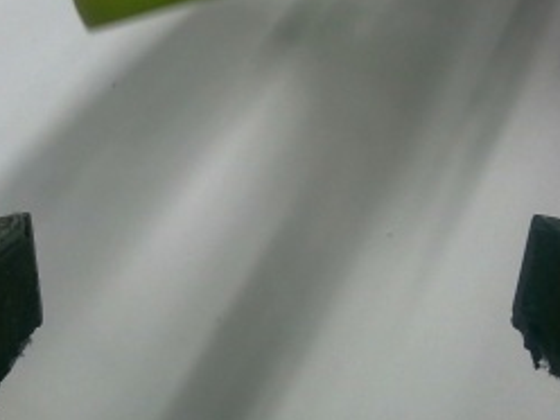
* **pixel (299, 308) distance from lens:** 0.181 meters
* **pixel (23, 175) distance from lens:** 0.181 meters
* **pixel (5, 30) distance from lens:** 0.200 meters
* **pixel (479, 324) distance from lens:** 0.191 meters
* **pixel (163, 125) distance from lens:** 0.196 meters
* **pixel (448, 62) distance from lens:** 0.229 meters
